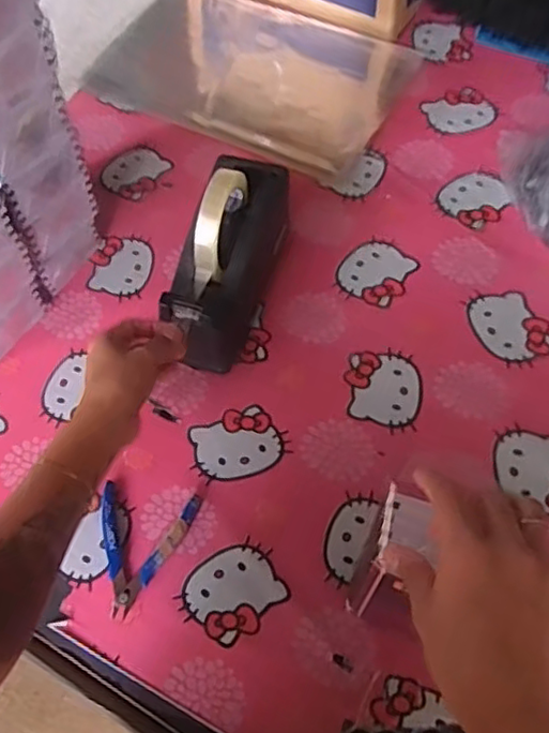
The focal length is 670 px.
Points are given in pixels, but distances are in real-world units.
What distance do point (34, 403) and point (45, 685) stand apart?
95.0cm

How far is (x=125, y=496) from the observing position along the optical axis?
0.61 metres

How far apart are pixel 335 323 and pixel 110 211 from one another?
305mm

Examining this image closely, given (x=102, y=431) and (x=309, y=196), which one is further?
(x=309, y=196)

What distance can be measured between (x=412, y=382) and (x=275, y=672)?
30.4cm

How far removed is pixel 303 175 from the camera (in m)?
0.82

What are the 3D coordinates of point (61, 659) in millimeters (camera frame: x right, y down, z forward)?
(-180, 248, 537)

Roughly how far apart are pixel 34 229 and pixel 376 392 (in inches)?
14.53

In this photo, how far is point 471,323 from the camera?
71.6 cm

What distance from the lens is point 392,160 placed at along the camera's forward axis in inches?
33.33

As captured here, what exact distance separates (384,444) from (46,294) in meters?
0.39

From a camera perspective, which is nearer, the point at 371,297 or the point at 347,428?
the point at 347,428

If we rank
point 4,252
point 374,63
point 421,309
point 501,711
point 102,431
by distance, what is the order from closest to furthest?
1. point 501,711
2. point 102,431
3. point 4,252
4. point 421,309
5. point 374,63

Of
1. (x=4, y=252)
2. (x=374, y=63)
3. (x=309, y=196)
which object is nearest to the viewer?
(x=4, y=252)

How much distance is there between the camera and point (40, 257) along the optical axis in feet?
2.24

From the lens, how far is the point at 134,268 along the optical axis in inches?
29.79

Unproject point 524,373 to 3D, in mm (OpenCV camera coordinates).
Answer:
(242, 9, 686)

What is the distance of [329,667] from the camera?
0.54 metres

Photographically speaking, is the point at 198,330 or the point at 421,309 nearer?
the point at 198,330

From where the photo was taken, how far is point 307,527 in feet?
1.96

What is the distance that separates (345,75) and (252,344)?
1.630ft

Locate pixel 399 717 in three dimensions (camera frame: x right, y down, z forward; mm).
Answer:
(98, 275, 516)

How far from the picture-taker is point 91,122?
34.42 inches
